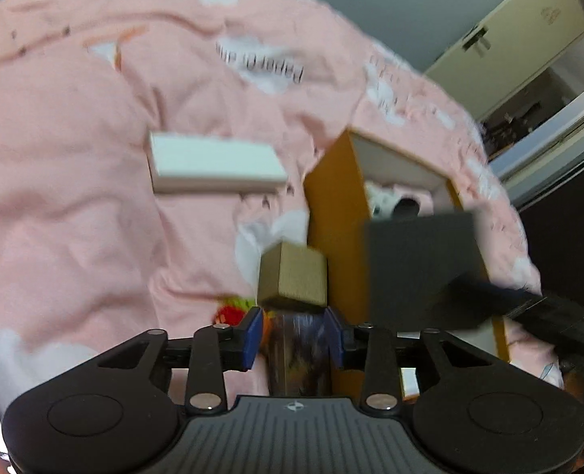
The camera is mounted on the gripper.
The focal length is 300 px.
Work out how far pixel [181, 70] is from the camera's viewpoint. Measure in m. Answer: Maybe 0.298 m.
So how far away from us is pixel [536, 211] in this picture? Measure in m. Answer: Around 1.620 m.
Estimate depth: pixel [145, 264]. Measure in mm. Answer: Somewhere near 208 mm.
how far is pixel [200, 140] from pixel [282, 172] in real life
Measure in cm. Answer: About 10.1 cm apart.
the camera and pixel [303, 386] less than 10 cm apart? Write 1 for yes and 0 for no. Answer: 0
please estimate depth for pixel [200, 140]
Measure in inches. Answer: 11.7 in from the camera.
